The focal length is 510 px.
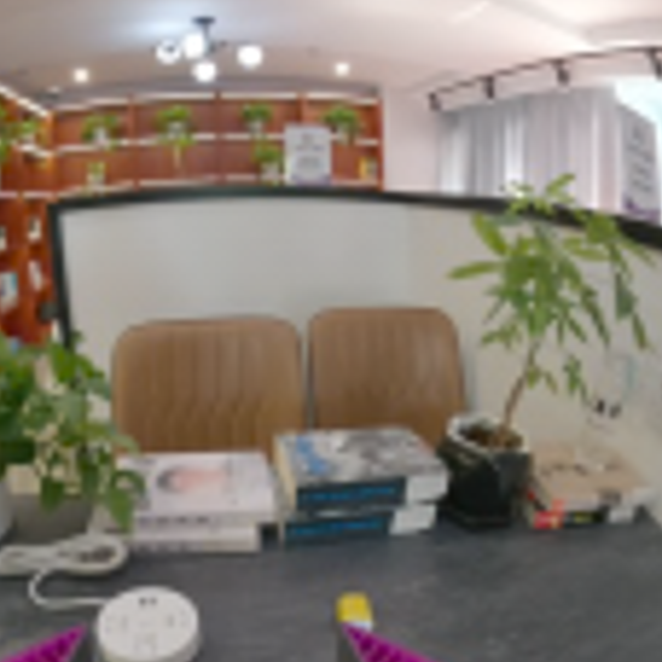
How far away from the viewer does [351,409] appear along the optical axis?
1207mm

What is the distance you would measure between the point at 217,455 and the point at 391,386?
0.646 meters

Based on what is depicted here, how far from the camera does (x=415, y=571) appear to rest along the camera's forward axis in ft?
1.804

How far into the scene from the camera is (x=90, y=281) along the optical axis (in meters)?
1.498

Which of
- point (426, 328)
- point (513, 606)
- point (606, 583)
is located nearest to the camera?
point (513, 606)

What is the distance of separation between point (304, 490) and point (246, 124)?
15.434ft

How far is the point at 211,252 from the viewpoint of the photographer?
1.582 metres

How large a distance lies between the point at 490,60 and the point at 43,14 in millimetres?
2833

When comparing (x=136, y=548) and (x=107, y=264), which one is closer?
(x=136, y=548)

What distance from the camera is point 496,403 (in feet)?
4.209

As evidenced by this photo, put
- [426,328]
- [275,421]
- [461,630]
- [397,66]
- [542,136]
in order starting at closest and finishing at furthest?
[461,630], [275,421], [426,328], [542,136], [397,66]

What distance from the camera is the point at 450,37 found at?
2784mm

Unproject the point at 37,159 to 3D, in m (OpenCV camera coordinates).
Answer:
(-2.600, -1.768, 4.048)

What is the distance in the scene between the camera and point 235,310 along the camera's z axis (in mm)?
1635

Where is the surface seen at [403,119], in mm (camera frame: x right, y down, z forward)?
(825, -2136, 4763)

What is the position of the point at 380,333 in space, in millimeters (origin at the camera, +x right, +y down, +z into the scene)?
(123, 4, 1257)

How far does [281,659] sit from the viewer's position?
1.336ft

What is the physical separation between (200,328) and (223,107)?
4.208m

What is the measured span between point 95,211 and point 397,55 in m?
2.914

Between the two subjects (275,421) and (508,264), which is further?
(275,421)

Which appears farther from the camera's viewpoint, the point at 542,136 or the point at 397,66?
the point at 397,66

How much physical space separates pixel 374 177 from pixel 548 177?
82.71 inches

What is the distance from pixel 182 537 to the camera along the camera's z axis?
0.545m
